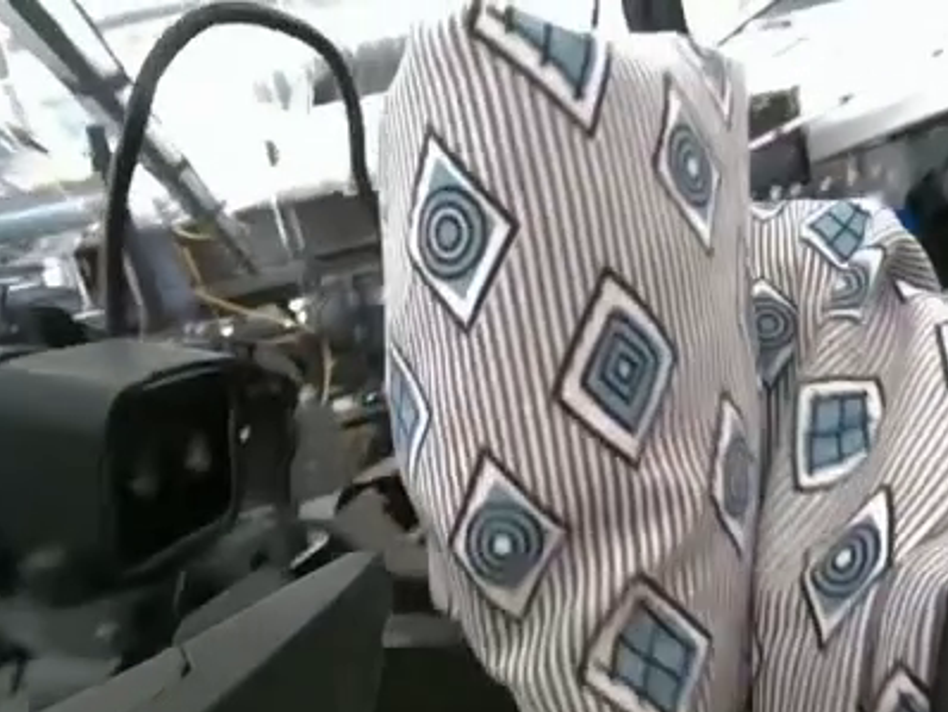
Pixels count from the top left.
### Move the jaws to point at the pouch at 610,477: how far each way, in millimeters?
Left: 5 mm / up: 16 mm

